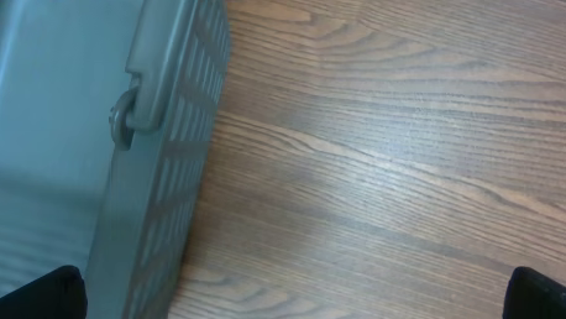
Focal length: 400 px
Distance from camera to point <276, 85>: does it exceed 40 in? -> nope
Distance from camera to point <561, 272>: does it exceed 6.4 in? -> yep
Distance from camera to point <559, 150>: does it exceed 7.7 in? -> yep
Distance from camera to point <215, 224>: does it exceed 30 in? -> nope
